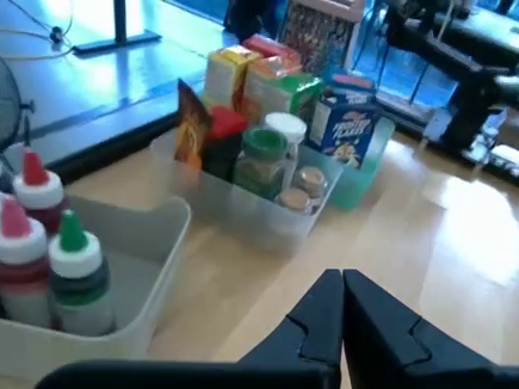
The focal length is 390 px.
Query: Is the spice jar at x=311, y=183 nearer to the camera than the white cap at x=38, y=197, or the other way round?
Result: The white cap.
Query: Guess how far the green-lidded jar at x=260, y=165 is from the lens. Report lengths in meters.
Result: 0.363 m.
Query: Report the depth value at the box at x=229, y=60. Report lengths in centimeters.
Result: 45.9 cm.
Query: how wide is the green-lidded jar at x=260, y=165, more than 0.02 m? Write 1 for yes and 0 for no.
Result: 1
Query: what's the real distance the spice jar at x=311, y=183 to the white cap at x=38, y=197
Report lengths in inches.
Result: 10.1 in.
